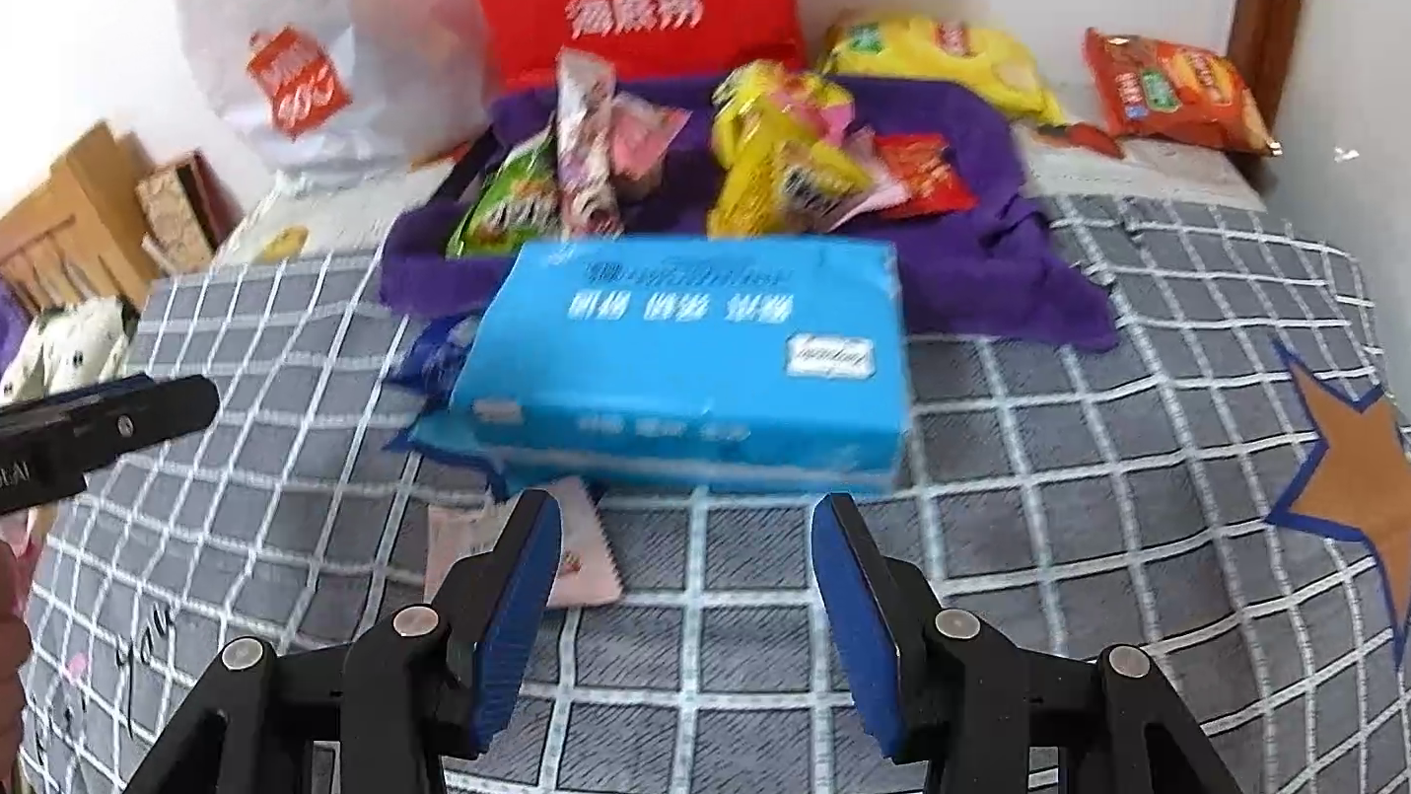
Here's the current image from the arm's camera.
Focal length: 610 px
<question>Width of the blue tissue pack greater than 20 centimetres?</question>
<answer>No</answer>
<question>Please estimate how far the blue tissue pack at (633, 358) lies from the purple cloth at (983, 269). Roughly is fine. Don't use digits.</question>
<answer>Fifteen centimetres</answer>
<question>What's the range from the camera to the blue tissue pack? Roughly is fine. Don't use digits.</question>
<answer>Twenty centimetres</answer>
